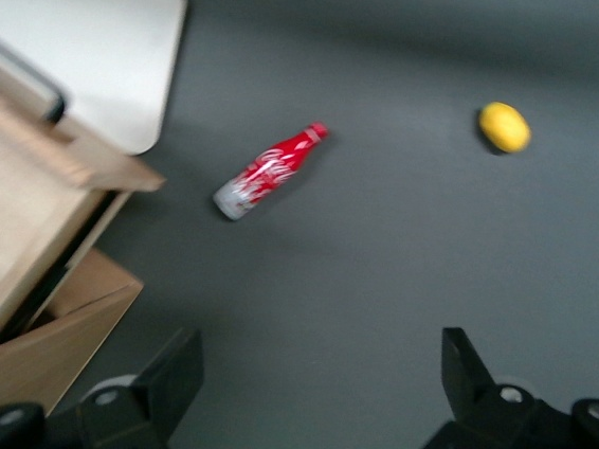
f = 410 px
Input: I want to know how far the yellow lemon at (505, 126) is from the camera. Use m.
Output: 0.608 m
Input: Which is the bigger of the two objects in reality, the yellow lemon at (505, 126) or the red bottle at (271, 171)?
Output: the red bottle
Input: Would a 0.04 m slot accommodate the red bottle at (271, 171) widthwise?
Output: no
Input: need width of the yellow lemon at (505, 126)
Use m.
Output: 0.058 m
